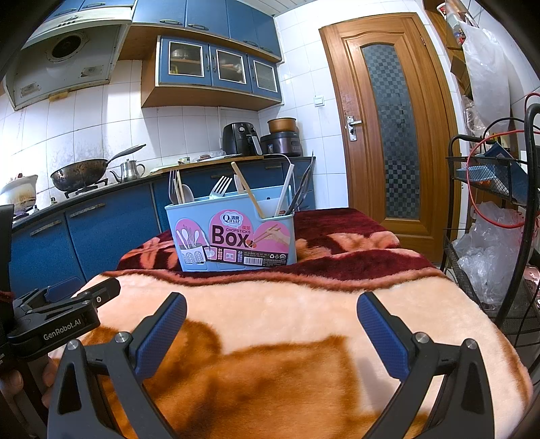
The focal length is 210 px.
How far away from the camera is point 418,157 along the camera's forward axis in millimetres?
1016

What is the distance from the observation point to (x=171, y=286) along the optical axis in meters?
0.26

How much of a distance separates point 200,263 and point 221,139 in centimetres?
144.4

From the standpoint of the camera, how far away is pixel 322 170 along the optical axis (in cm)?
154.6

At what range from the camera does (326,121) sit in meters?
1.37

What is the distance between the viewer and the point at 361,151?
1.22 m

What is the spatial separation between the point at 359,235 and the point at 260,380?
296mm

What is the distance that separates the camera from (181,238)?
11.50 inches

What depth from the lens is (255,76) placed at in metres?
1.24

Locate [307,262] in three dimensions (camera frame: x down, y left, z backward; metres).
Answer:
(0.039, -0.050, -0.280)

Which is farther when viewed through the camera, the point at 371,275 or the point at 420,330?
the point at 371,275

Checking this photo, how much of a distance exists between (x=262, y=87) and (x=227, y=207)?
1530 millimetres

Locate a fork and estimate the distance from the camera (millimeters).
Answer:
(219, 187), 330 millimeters

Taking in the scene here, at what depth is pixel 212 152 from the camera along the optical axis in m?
1.44

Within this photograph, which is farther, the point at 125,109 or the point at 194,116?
the point at 194,116

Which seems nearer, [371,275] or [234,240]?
[371,275]

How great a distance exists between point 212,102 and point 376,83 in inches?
46.57

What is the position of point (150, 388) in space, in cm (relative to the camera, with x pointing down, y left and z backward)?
(11.7, 9.1, -10.5)
